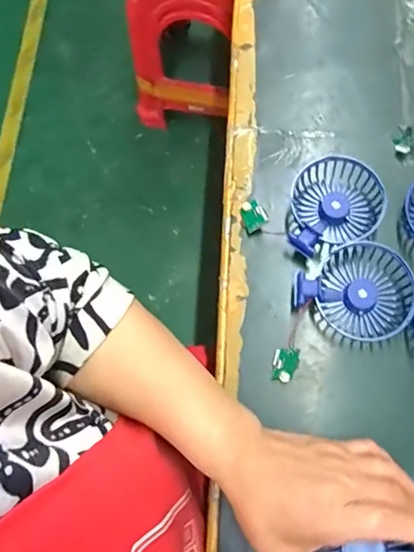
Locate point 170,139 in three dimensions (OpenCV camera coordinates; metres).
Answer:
(-0.094, -0.376, 1.264)

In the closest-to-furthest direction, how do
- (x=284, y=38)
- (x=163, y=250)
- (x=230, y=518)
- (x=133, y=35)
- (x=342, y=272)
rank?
(x=230, y=518) < (x=342, y=272) < (x=284, y=38) < (x=133, y=35) < (x=163, y=250)

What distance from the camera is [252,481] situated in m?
0.34

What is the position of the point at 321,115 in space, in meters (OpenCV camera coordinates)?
(0.124, -0.173, 0.474)

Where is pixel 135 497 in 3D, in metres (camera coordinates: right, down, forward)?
(-0.045, 0.147, 0.327)

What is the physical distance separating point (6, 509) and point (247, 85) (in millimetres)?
432

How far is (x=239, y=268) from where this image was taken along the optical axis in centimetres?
44.3

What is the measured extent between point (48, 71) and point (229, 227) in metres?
1.16

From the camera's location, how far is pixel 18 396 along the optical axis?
0.26m

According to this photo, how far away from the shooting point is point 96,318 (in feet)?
1.16

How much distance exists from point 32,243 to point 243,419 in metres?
0.20

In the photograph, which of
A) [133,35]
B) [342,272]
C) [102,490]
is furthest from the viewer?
[133,35]

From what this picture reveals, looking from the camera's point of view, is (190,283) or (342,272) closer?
(342,272)

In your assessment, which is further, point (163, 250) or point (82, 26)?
point (82, 26)

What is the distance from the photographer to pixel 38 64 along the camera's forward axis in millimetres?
1371

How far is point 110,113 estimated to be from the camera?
4.289ft

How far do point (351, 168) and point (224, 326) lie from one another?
0.20 metres

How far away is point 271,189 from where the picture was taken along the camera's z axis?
462 mm

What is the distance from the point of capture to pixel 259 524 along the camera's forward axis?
13.29 inches

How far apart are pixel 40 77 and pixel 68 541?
1374 mm

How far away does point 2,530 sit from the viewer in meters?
0.23

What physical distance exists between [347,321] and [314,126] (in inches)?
8.33
